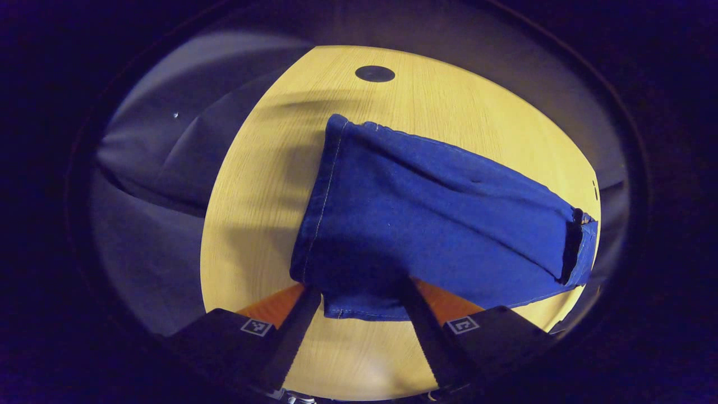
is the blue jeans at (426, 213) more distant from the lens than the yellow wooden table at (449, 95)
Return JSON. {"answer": false}
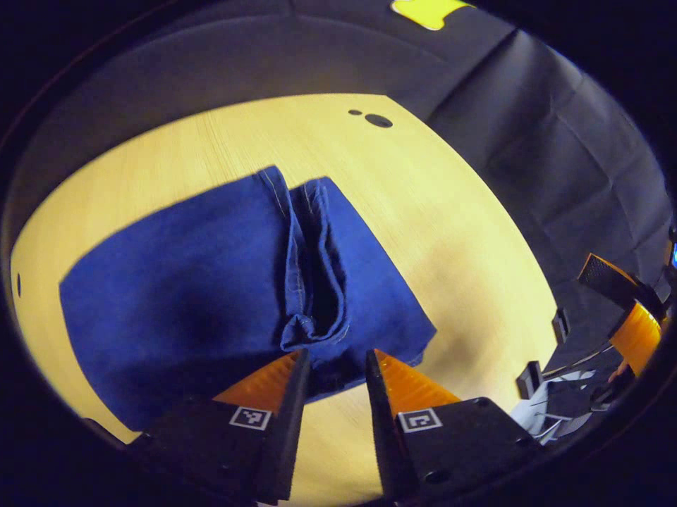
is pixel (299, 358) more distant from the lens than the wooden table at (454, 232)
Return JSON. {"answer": false}
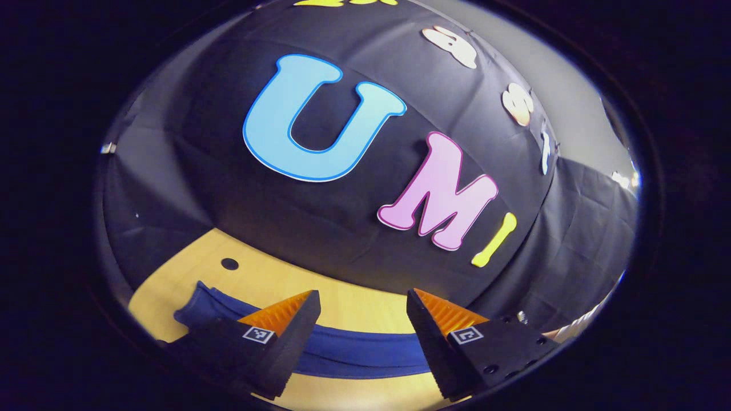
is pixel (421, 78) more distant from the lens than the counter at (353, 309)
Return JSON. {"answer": false}
